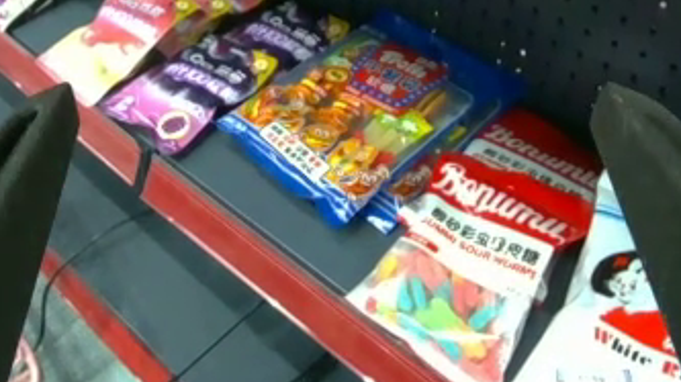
[request] Can you tell if the spot at pixel (371, 340) is more than 1 m away from the camera? Return a boolean.
[reply] false
[request] what is distance of the red-and-white candy bag at (497, 223) to the camera
(Unit: meters)
[reply] 0.529
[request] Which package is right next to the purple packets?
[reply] The blue-edged package with a clear front is next to the purple packets.
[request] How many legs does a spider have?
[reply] A spider has eight legs.
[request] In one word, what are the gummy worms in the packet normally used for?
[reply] Eating
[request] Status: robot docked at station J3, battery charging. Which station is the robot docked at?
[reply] The robot is docked at station J3.
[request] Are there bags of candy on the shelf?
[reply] Yes, there are.
